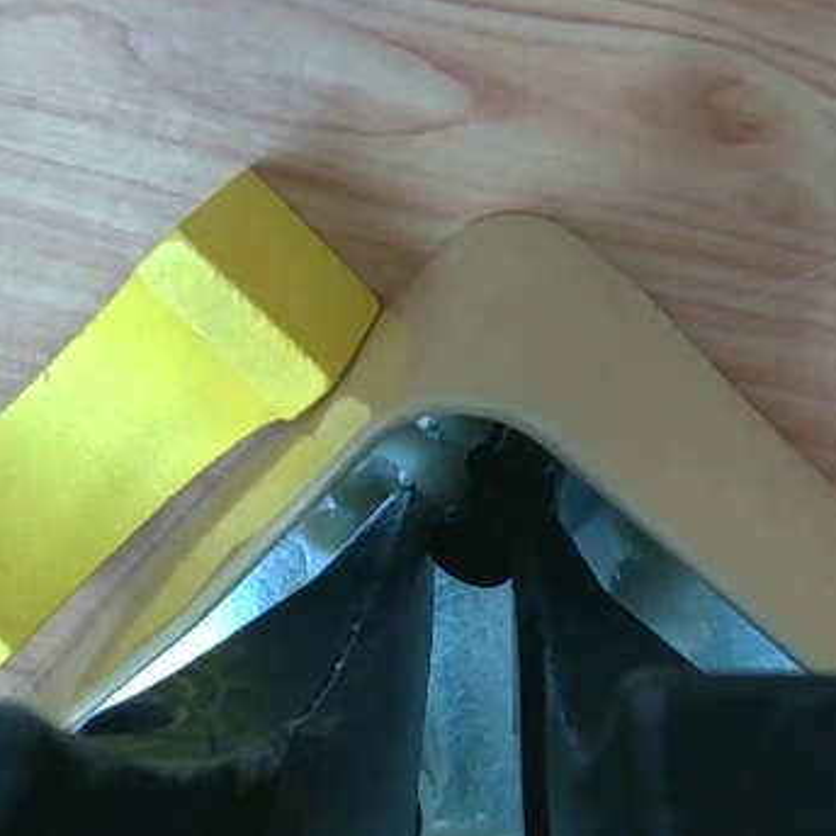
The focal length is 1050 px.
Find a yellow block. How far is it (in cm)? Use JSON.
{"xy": [217, 346], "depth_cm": 11.6}
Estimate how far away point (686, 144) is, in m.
0.126
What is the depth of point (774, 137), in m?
0.124
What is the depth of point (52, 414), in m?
0.142
